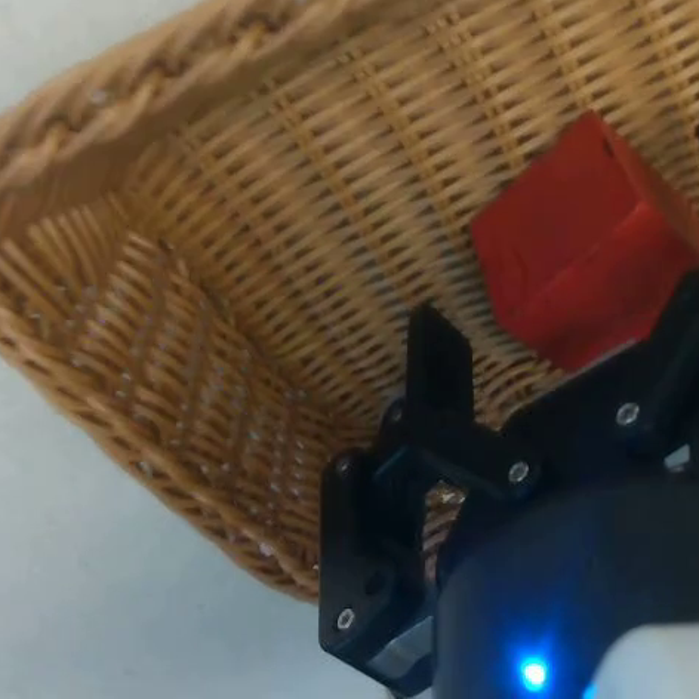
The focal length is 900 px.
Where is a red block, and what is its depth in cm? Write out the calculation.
Pixel: (578, 249)
Edge pixels: (506, 329), (658, 178)
Apparent span = sqrt((658 - 506)^2 + (329 - 178)^2) = 214 px
Real span: about 6.1 cm
Distance = focal length * real span / apparent span = 900 * 6.1 / 214 = 25.7 cm
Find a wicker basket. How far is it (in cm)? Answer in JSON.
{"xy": [196, 329], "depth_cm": 27.8}
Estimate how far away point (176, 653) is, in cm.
42.5
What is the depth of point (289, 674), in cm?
44.8
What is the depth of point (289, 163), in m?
0.260
